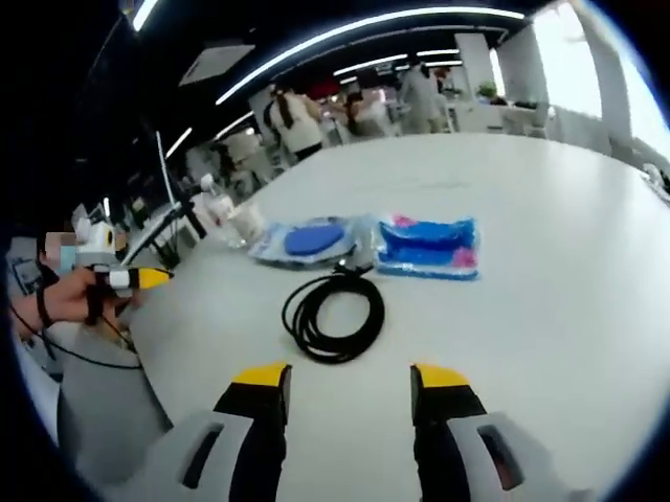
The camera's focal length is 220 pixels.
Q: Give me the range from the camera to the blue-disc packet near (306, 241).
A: ~35.5 centimeters
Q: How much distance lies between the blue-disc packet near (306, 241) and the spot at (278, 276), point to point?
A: ~7.4 centimeters
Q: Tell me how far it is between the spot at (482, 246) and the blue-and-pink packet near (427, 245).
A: ~7.7 centimeters
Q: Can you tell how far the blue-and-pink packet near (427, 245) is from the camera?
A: ~26.0 centimeters
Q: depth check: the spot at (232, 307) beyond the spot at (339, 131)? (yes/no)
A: no
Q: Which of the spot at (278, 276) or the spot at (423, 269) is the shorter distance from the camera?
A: the spot at (423, 269)
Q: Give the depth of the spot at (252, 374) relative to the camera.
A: ~8.7 centimeters
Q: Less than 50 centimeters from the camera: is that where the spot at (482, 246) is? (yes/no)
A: yes
